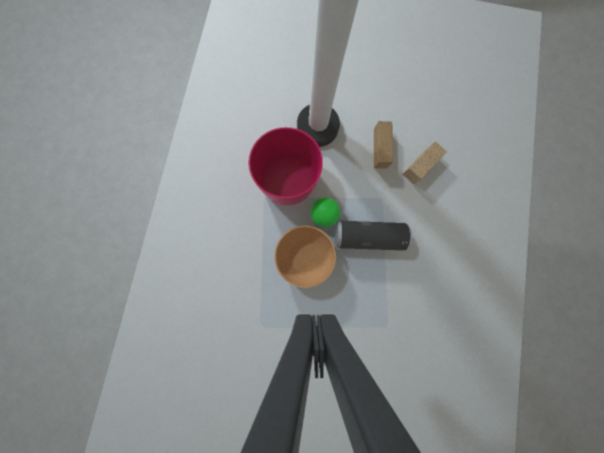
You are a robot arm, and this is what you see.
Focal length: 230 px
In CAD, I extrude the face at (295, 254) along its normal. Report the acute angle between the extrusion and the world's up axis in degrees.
0
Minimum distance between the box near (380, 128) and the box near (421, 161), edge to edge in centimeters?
3.4
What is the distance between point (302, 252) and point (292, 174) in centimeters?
16.2
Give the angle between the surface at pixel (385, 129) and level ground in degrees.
0
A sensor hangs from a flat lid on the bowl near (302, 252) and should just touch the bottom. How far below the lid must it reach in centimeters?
4.5
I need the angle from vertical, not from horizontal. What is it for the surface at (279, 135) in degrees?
4
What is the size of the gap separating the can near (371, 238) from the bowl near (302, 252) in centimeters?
1.0
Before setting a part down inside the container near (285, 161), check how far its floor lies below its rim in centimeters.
8.1
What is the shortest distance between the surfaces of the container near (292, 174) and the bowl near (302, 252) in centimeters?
4.7
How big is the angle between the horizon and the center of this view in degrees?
82
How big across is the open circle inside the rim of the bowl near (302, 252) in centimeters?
10.4
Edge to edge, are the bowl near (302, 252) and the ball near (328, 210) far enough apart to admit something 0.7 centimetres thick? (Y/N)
Y
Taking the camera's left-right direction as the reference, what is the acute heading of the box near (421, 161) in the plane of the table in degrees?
46
